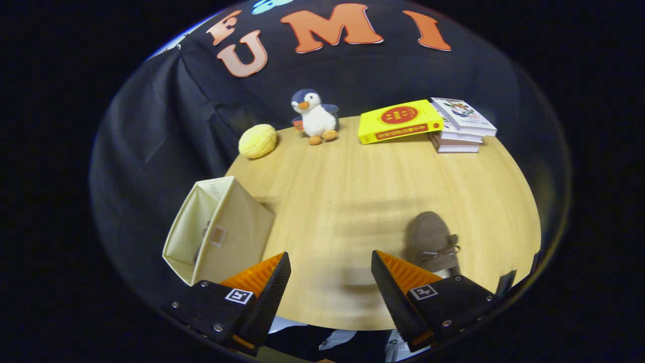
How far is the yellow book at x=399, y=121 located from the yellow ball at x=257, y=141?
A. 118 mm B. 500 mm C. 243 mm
B
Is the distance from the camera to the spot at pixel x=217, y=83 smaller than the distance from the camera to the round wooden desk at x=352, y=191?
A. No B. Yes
A
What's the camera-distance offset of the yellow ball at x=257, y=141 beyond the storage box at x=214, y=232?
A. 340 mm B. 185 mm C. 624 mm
A
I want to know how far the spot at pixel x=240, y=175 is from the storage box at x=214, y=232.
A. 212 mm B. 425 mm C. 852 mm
B
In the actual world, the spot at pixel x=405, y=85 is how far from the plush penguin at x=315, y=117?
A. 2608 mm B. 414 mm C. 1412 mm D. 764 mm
B
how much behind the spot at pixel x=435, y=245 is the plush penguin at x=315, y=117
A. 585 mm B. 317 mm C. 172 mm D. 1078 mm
B
